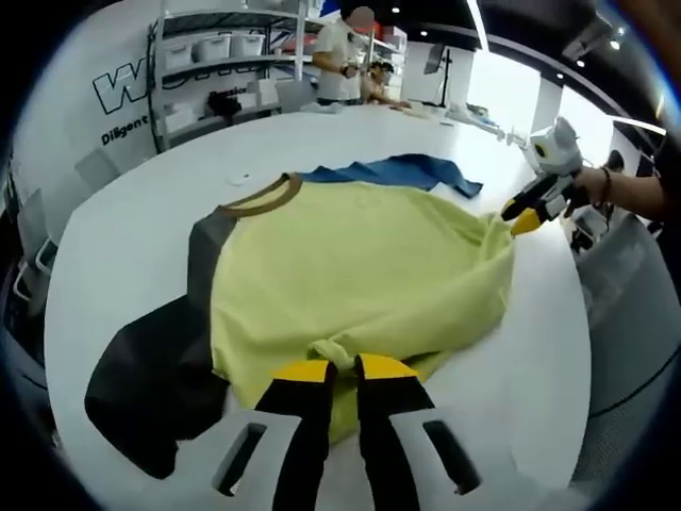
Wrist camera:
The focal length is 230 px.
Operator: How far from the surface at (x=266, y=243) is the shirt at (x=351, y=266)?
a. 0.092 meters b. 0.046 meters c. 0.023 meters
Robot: a. 0.092 meters
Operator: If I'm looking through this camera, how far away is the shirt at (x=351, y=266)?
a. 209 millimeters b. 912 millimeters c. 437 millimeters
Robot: a. 209 millimeters
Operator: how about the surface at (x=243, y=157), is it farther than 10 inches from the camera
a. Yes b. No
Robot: a. Yes
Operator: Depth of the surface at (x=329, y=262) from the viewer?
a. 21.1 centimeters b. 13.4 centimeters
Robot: a. 21.1 centimeters
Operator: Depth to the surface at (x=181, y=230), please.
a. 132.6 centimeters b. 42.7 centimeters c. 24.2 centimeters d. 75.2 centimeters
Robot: c. 24.2 centimeters
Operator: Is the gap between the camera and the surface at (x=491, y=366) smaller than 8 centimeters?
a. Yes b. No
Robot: b. No
